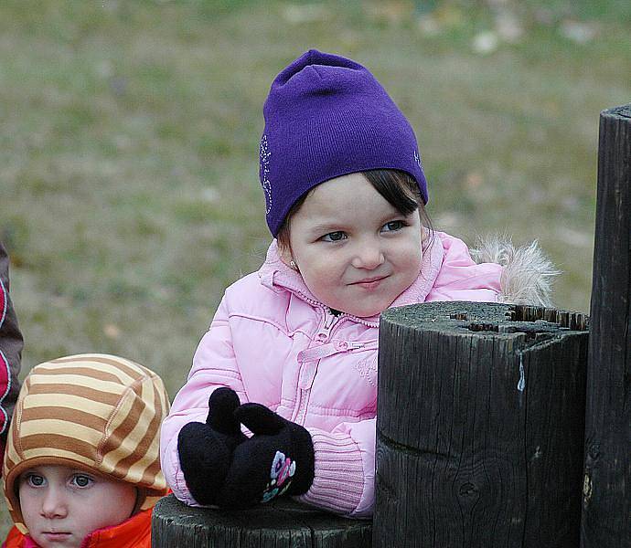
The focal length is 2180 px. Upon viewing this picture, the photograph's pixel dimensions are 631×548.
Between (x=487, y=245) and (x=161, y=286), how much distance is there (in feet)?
22.1

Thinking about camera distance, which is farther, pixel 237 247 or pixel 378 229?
pixel 237 247

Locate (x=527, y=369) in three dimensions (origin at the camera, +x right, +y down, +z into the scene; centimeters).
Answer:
(35, 16, 358)

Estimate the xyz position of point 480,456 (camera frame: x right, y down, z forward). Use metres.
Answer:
(0.28, 0.30, 3.63)

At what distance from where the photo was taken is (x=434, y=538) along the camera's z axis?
374 cm

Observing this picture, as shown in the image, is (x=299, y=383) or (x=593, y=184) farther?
(x=593, y=184)

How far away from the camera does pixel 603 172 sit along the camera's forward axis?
3.34 meters

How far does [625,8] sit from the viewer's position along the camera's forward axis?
2356 centimetres

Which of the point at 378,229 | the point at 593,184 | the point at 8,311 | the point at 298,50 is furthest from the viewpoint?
the point at 298,50

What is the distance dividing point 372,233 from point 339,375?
31 cm

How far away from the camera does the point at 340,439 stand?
4293 mm

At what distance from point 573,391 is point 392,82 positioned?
50.1 feet

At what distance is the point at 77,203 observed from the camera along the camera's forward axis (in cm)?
1368

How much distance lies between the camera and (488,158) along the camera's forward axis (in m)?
16.6

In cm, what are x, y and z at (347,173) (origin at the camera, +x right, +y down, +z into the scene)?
(7, -21, 459)

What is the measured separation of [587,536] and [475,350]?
1.17 feet

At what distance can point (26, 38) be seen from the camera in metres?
19.1

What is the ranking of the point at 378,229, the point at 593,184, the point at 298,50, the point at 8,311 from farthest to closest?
the point at 298,50 → the point at 593,184 → the point at 8,311 → the point at 378,229

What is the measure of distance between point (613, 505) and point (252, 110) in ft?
45.9

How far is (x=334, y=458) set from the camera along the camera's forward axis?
165 inches

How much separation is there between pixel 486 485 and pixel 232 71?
15349mm

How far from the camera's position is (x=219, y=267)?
12.4 m

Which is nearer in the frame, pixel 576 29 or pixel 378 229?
pixel 378 229
